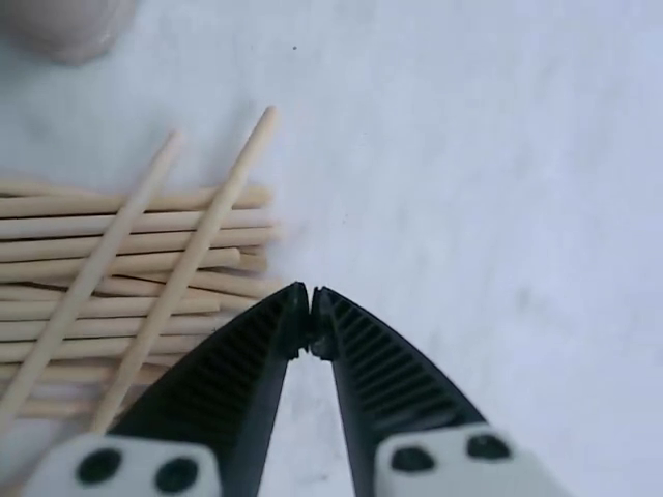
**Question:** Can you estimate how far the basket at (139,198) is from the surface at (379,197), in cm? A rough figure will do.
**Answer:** Basket not visible

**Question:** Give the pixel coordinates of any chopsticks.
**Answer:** (115,269)

